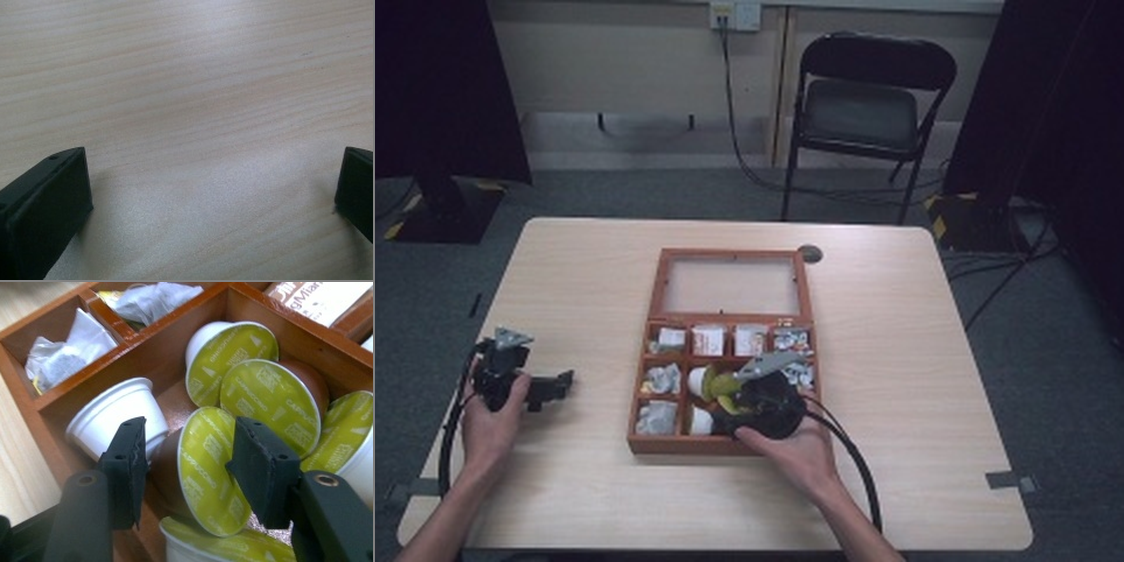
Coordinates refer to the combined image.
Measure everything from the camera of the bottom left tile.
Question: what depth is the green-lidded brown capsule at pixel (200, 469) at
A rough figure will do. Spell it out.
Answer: Ninety-seven millimetres

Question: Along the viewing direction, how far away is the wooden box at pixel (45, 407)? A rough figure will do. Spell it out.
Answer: One hundred twelve millimetres

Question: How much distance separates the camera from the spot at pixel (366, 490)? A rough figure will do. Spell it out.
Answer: Ninety-six millimetres

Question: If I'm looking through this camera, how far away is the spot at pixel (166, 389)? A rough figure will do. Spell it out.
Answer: One hundred sixty-eight millimetres

